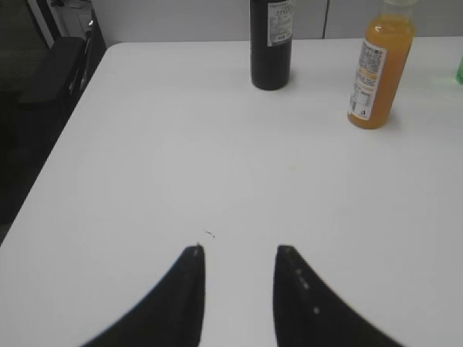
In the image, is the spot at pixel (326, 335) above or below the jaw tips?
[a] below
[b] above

a

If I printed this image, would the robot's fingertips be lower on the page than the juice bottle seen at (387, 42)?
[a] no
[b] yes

b

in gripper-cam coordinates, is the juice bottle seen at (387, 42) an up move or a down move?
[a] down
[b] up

b

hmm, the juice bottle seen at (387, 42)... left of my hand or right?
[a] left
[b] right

b

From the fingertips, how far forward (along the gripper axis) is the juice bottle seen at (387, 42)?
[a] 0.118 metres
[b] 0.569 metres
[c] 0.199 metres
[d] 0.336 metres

d

